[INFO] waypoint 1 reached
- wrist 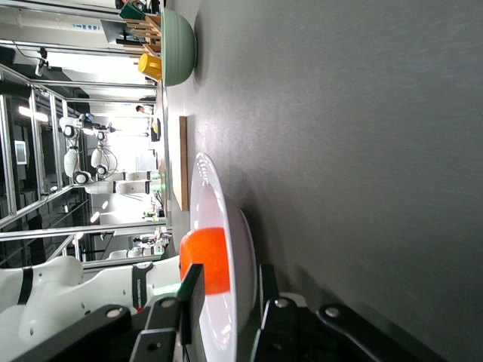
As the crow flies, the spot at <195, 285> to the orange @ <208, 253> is 126 millimeters.
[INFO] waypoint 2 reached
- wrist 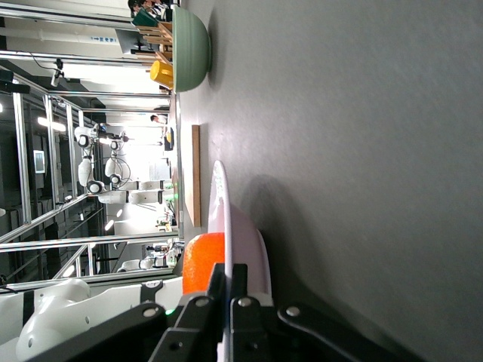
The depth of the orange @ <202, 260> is 209 millimeters.
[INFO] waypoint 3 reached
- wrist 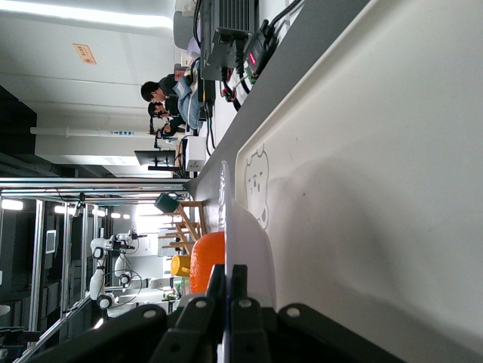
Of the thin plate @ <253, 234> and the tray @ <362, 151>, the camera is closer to the tray.
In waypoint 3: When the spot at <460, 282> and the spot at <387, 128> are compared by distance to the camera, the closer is the spot at <460, 282>.
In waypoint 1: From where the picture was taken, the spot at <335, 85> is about 135 millimeters away.
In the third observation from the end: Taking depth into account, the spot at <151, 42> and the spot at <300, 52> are 1061 millimeters apart.
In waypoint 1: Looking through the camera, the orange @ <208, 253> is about 267 millimeters away.
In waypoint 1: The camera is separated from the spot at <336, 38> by 133 millimeters.
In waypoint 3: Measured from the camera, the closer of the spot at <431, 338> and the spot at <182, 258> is the spot at <431, 338>.
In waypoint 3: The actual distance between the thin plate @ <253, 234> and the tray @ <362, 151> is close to 84 millimeters.
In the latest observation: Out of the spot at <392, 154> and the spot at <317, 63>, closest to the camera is the spot at <392, 154>.
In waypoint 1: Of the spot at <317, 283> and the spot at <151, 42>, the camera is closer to the spot at <317, 283>.
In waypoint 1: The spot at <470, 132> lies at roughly 78 millimeters from the camera.
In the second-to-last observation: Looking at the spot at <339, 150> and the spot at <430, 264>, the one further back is the spot at <339, 150>.
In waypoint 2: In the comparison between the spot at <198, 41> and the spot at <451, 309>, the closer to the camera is the spot at <451, 309>.
